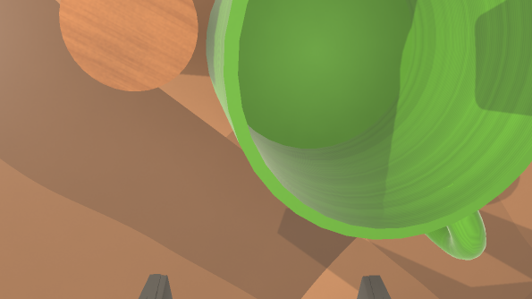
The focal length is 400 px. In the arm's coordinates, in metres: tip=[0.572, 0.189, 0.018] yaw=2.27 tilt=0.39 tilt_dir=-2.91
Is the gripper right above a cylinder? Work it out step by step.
Cylinder: at (128, 21)
Spot straight below the gripper: (240, 209)
Offset right in the image: about -0.034 m
Offset up in the image: about 0.077 m
Image right, in the arm's axes = (cos(yaw), sin(yaw)) = (cos(2.27), sin(2.27)) = (-0.644, 0.765)
Image up, in the arm's axes = (-sin(yaw), cos(yaw)) = (-0.765, -0.644)
Move = offset right * image right + offset up * image up = -0.034 * (-0.644, 0.765) + 0.077 * (-0.765, -0.644) = (-0.037, -0.076) m
New position = tip + move = (0.572, 0.189) + (-0.037, -0.076) = (0.535, 0.113) m
Distance to move = sqrt((-0.037)^2 + (-0.076)^2) = 0.085 m
Lined up (within 0.02 m)? 0.085 >= 0.02, so no
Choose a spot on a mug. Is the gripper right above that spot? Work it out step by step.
Mug: at (387, 76)
Spot straight below the gripper: (240, 209)
Offset right in the image: about 0.061 m
Offset up in the image: about 0.057 m
Image right, in the arm's axes = (cos(yaw), sin(yaw)) = (cos(2.27), sin(2.27)) = (-0.644, 0.765)
Image up, in the arm's axes = (-sin(yaw), cos(yaw)) = (-0.765, -0.644)
Move = offset right * image right + offset up * image up = 0.061 * (-0.644, 0.765) + 0.057 * (-0.765, -0.644) = (-0.083, 0.010) m
New position = tip + move = (0.572, 0.189) + (-0.083, 0.010) = (0.489, 0.199) m
Distance to move = sqrt((-0.083)^2 + 0.010^2) = 0.084 m
Lined up (within 0.02 m)? 0.084 >= 0.02, so no
